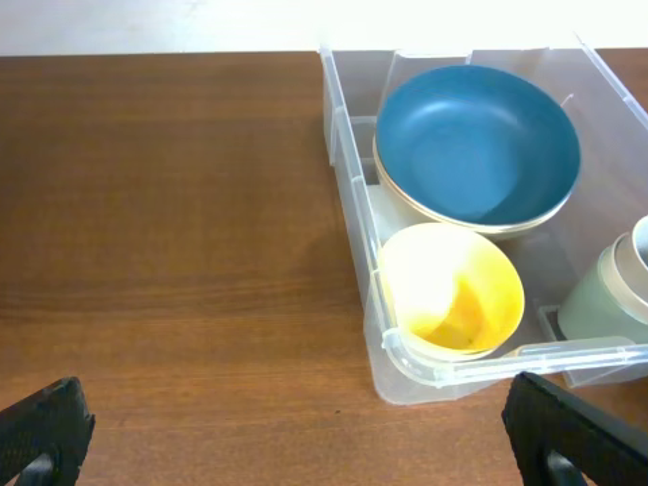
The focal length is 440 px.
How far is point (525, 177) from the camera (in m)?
0.464
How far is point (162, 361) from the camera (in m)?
0.383
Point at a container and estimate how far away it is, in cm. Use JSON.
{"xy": [639, 181], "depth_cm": 39.0}
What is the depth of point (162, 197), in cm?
48.6
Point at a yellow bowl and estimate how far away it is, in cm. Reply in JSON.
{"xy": [452, 284], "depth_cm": 40.7}
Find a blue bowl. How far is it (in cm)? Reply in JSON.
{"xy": [477, 135], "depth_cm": 49.8}
